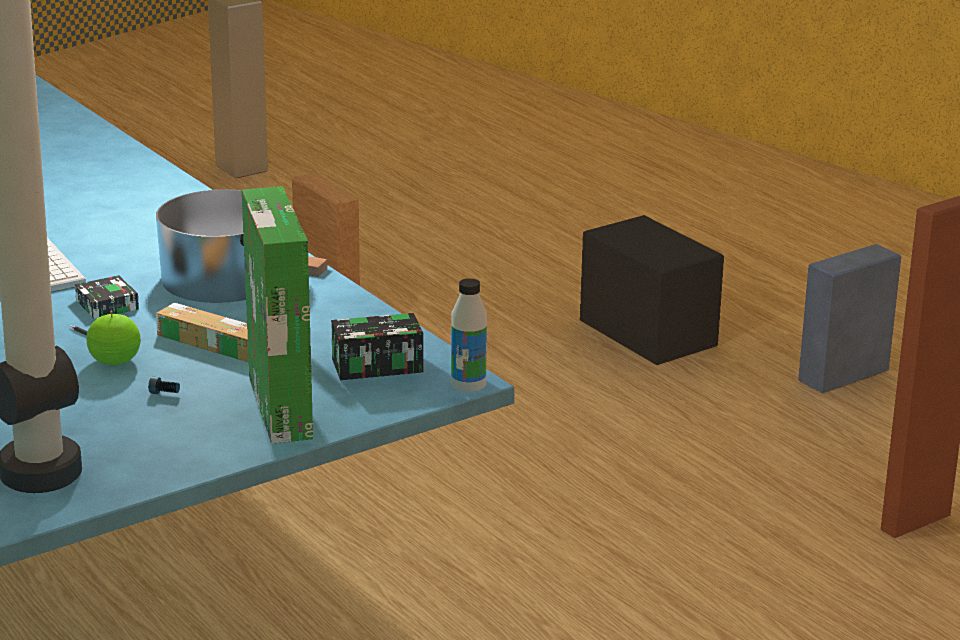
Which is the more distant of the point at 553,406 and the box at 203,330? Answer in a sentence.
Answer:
That would be the point at 553,406.
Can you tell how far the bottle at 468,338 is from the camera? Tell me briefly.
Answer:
2.9m from the camera.
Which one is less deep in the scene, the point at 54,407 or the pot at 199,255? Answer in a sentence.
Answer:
It looks like the point at 54,407 is nearer.
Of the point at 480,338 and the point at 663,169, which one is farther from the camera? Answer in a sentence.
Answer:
That would be the point at 663,169.
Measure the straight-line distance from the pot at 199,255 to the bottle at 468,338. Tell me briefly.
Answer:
Approximately 0.5m.
